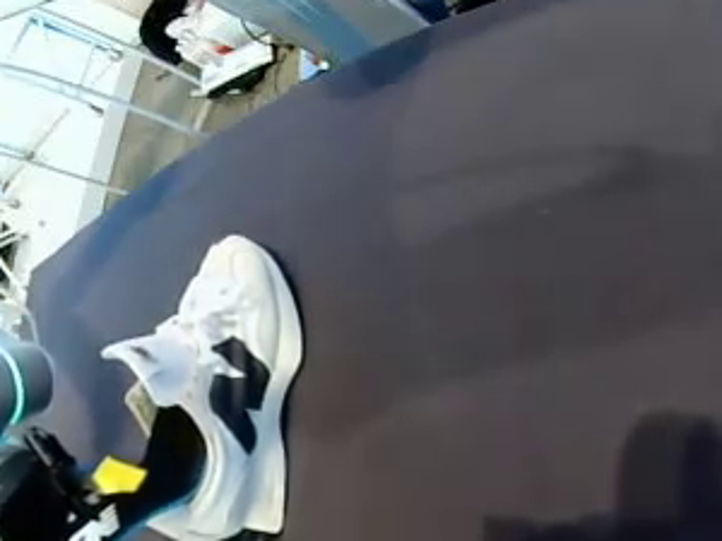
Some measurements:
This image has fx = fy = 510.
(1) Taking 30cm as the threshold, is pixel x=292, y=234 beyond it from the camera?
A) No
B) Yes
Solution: B)
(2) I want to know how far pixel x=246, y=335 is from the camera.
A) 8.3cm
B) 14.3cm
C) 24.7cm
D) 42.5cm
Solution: D)
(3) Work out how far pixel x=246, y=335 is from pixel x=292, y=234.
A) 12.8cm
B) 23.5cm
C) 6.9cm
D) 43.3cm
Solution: A)
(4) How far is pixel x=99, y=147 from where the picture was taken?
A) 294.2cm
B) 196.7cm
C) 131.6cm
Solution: A)
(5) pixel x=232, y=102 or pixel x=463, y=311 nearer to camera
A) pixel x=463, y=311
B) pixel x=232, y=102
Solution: A)
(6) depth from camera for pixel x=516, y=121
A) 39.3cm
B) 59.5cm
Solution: A)
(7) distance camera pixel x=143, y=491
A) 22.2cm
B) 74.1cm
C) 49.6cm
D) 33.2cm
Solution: D)
